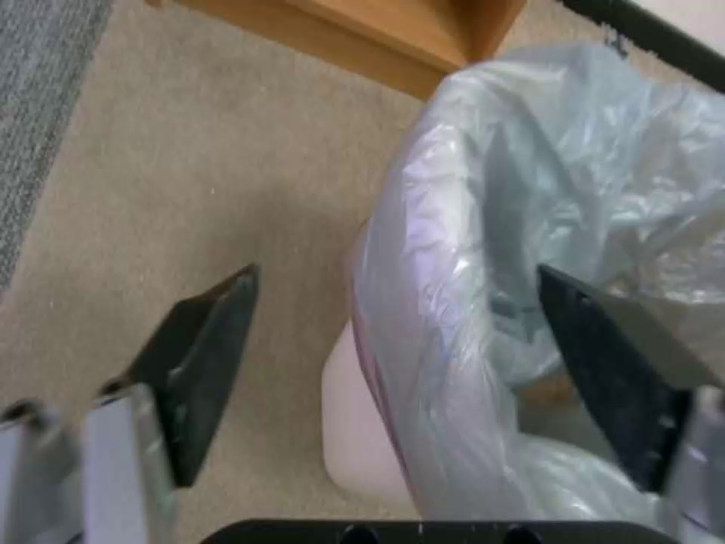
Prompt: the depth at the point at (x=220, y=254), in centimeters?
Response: 36.2 cm

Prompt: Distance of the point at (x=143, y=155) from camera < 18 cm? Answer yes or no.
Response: no

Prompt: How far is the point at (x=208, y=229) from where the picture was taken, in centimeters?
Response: 36.6 cm

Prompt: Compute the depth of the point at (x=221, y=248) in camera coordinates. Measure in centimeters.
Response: 36.4 cm

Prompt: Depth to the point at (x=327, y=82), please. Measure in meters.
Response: 0.466 m

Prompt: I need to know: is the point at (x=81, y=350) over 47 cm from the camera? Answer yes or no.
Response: no

